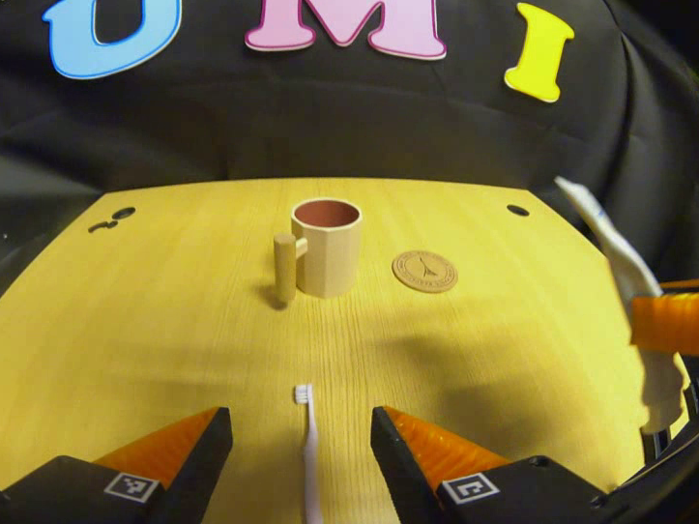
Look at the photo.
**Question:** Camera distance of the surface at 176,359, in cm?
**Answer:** 25.0 centimetres.

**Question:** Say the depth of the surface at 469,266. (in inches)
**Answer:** 17.1 inches.

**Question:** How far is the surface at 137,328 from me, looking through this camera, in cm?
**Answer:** 27.2 centimetres.

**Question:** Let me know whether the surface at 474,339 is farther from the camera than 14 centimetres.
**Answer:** Yes.

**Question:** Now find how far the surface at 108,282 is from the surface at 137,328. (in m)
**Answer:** 0.119 metres.

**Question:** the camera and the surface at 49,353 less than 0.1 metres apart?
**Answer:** No.

